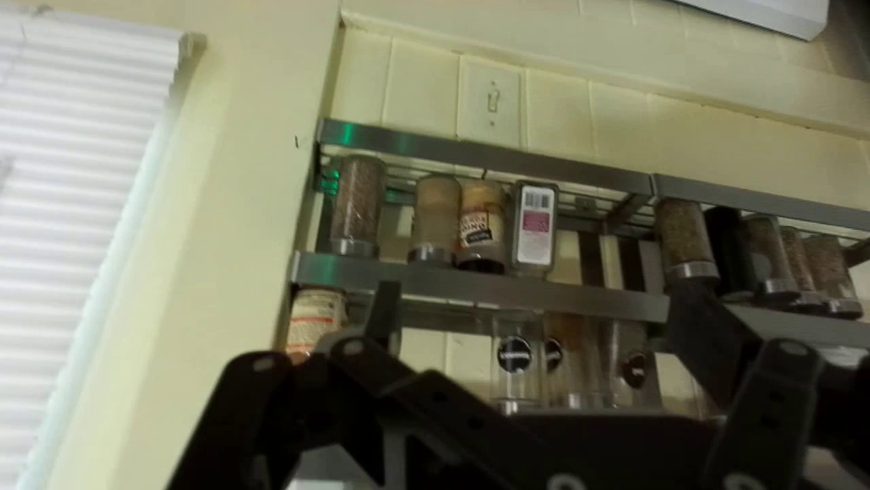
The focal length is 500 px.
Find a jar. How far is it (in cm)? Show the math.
Position in the image: (355, 211)
Edges: (335, 203), (380, 208)
Apparent size = sqrt((380 - 335)^2 + (208 - 203)^2) = 45 px
True size ≈ 3.9 cm
Depth = focal length * true size / apparent size = 500 * 3.9 / 45 = 43.3 cm
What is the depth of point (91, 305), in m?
0.40
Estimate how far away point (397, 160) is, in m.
0.45
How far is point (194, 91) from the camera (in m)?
0.52
